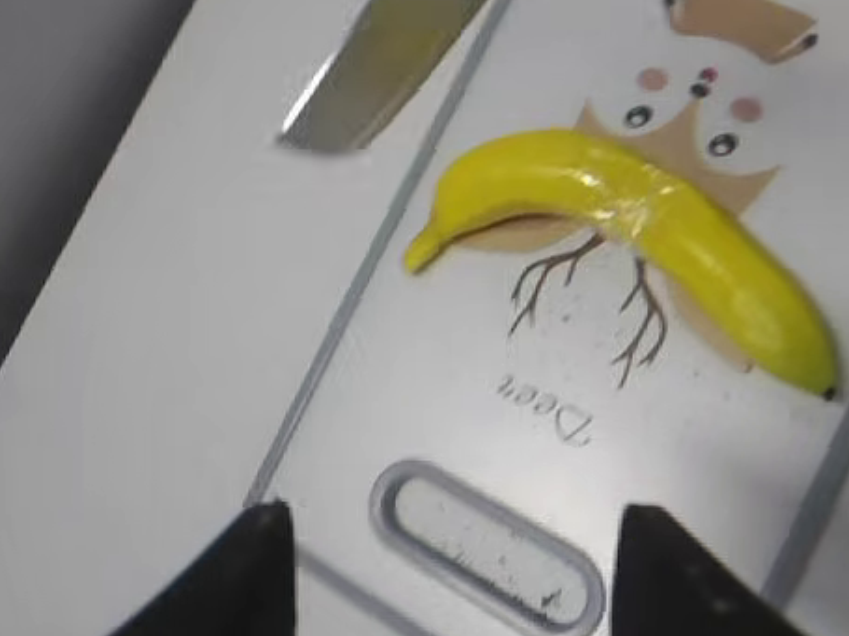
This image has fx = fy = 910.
Question: Which way does the plastic banana travel if it's shoved outward, away from the photo's middle, right or left?
Answer: right

Question: Before grasping, the arm should get the plastic banana into the image centre. Should the camera yaw left or right?
Answer: right

